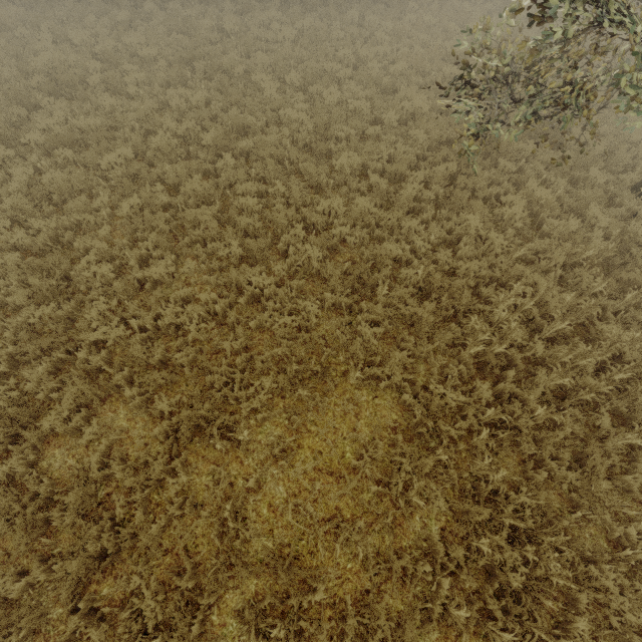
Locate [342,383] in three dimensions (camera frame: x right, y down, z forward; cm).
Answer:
(39, 114, 582)

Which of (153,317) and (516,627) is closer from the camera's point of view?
(516,627)

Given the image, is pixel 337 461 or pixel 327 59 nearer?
pixel 337 461

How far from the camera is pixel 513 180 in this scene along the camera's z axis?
28.3 feet

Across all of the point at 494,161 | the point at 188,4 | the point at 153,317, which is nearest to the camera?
the point at 153,317

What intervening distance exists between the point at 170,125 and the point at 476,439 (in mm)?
10616

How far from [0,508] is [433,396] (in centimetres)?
655

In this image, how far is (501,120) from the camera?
5.99 m

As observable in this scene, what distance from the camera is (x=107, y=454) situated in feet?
16.7

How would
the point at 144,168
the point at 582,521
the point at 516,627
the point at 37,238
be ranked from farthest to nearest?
1. the point at 144,168
2. the point at 37,238
3. the point at 582,521
4. the point at 516,627

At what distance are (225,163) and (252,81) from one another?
13.8 feet

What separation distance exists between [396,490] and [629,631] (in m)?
3.11

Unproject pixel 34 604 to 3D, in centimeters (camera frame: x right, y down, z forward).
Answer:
(-365, 361, 409)

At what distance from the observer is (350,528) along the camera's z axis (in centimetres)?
450

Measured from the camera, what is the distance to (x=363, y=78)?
1095 centimetres

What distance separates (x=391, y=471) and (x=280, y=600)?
2245 millimetres

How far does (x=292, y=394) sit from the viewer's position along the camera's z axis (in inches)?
213

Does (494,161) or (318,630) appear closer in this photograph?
(318,630)

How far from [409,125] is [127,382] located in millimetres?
10224

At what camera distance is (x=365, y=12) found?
1377cm

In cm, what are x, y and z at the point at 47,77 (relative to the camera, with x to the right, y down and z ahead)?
(-868, -772, 1019)

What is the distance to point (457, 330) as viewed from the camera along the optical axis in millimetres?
6102

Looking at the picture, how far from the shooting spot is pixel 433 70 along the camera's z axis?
38.3ft
